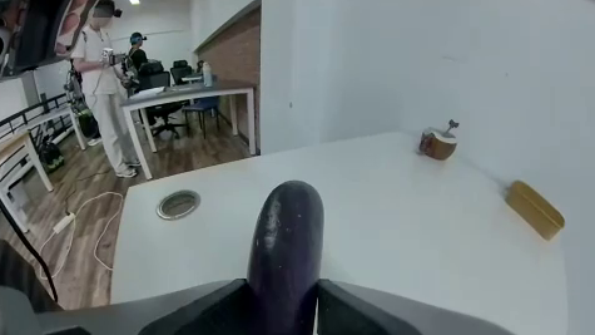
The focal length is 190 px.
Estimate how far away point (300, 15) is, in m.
0.686
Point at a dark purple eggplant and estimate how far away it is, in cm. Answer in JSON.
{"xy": [286, 281], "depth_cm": 9.6}
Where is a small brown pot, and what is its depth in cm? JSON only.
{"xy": [437, 142], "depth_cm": 41.4}
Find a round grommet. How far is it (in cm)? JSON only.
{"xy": [179, 203], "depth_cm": 26.9}
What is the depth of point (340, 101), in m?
0.875
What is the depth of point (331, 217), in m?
0.262
